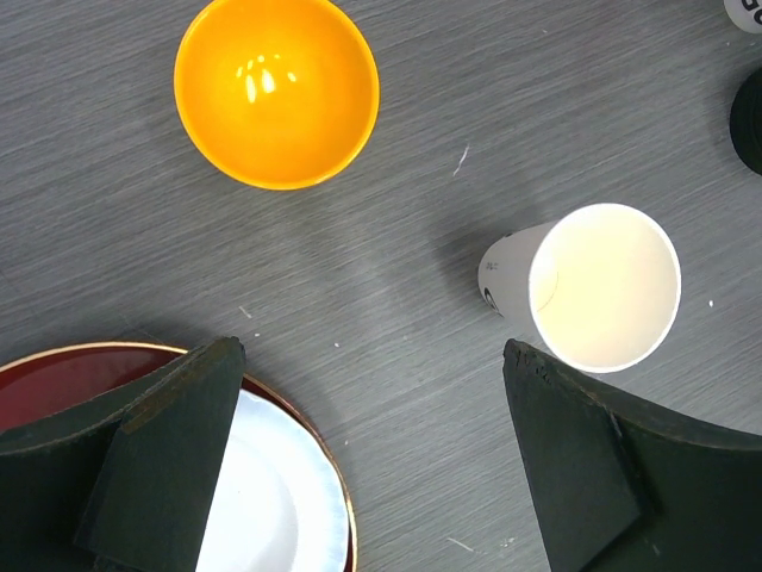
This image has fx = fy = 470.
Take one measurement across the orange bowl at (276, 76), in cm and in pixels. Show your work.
Physical size ≈ 11.1 cm
Edges: (175, 95), (379, 95)
Apparent size = 379 - 175 = 204 px
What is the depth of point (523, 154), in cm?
34.3
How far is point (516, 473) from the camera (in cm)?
36.5
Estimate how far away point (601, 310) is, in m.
0.282
